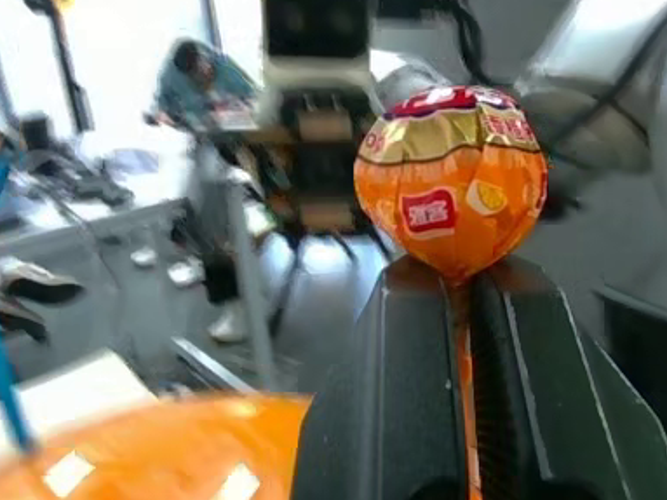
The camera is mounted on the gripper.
- estimated depth of pixel (437,241): 88 millimeters
- pixel (512,412) to the orange stick at (448,180) dist: 32 millimeters
- farther item, pixel (35,450) vs pixel (431,135): pixel (35,450)
- the orange stick at (448,180) range from camera: 86 millimeters
- closer to viewer pixel (605,398) vs pixel (505,241): pixel (605,398)
- estimated depth of pixel (512,412): 66 millimeters
- viewer distance to pixel (399,283): 84 millimeters
